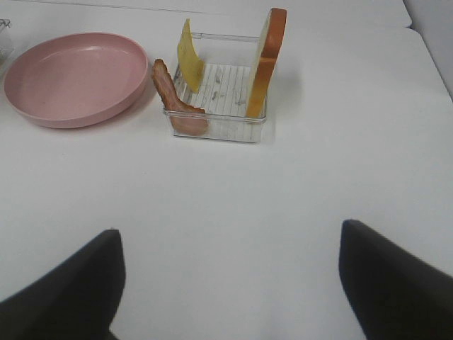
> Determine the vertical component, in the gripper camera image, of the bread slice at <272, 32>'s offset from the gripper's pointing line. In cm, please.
up: 6.1cm
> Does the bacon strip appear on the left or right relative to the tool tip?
left
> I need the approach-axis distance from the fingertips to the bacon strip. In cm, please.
34.6cm
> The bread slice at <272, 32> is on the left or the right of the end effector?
right
